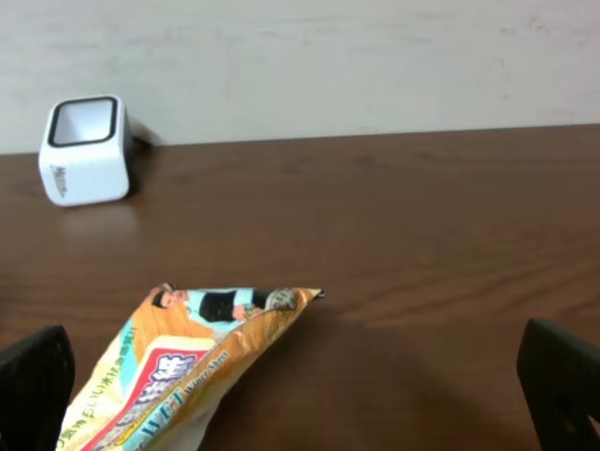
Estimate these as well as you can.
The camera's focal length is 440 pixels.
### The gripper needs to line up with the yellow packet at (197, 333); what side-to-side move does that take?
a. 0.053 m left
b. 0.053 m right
a

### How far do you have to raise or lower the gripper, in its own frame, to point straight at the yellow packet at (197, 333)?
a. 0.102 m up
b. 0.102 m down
b

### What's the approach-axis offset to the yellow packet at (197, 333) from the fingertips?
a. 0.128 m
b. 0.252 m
a

